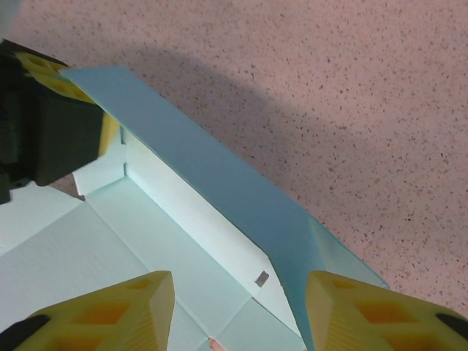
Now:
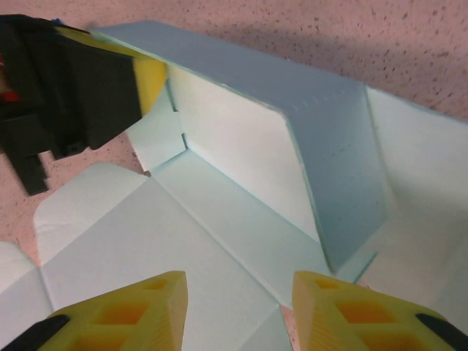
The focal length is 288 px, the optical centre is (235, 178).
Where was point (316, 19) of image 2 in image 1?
[252, 66]
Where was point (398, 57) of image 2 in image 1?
[312, 121]
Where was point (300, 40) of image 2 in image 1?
[237, 82]
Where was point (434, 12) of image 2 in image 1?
[341, 91]
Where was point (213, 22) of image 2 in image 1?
[153, 36]
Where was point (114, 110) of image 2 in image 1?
moved
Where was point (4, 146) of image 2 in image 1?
moved
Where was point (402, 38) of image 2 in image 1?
[317, 105]
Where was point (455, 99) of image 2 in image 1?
[346, 165]
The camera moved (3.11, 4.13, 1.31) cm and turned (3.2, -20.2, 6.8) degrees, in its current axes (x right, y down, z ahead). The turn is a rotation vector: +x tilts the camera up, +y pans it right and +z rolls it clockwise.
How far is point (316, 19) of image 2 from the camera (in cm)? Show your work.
Same point in image 1: (252, 66)
Lens distortion: small
Corrected for the turn = (252, 66) rotated by (-3.2, 20.2, -6.8) degrees = (345, 69)
Shift in y = 69 − 19 = 50 px
Pixels from centre = 69 − 178 = -109 px
Depth = (focal length × move down − pixels from centre × move ahead) ÷ shift = (288 × 4.13 − (-109) × 1.31) ÷ 50 = (1189.44 − (-142.79)) ÷ 50 = 1332.23 ÷ 50 = 26.6 cm
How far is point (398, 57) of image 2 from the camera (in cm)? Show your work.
Same point in image 1: (312, 121)
Lens distortion: small
Corrected for the turn = (312, 121) rotated by (-3.2, 20.2, -6.8) degrees = (428, 112)
Shift in y = 112 − 57 = 55 px
Pixels from centre = 112 − 178 = -66 px
Depth = (focal length × move down − pixels from centre × move ahead) ÷ shift = (288 × 4.13 − (-66) × 1.31) ÷ 55 = (1189.44 − (-86.46)) ÷ 55 = 1275.9 ÷ 55 = 23.2 cm
